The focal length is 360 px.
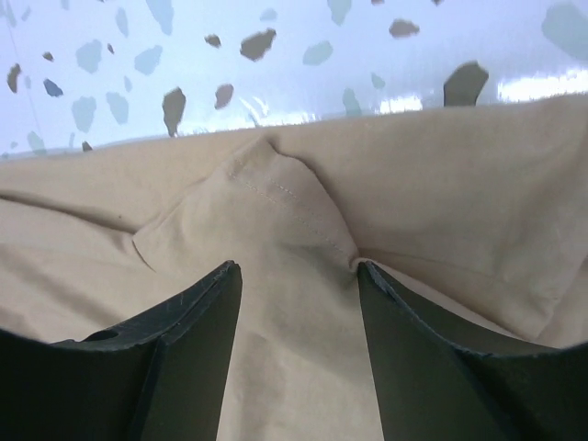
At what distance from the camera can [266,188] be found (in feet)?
0.53

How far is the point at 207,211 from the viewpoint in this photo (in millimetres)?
180

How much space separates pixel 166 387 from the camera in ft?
0.24

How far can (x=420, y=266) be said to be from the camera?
0.16 metres

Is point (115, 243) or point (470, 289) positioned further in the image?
point (115, 243)

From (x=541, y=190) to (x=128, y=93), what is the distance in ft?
0.67

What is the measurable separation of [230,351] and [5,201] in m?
0.22

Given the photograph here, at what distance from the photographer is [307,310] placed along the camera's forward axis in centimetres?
17.8

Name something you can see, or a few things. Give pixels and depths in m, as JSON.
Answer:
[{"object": "shirt", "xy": [276, 230], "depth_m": 0.166}]

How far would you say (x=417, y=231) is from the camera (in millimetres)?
152

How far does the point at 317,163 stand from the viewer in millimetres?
160

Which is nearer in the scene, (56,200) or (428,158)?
(428,158)

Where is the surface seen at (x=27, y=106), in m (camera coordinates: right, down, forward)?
(-0.177, -0.078, 0.231)

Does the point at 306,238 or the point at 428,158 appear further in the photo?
the point at 306,238

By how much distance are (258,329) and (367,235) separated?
3.06 inches

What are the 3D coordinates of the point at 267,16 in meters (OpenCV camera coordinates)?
(-0.015, -0.093, 0.158)

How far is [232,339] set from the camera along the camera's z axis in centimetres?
13.6

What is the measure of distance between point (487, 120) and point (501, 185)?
0.02m
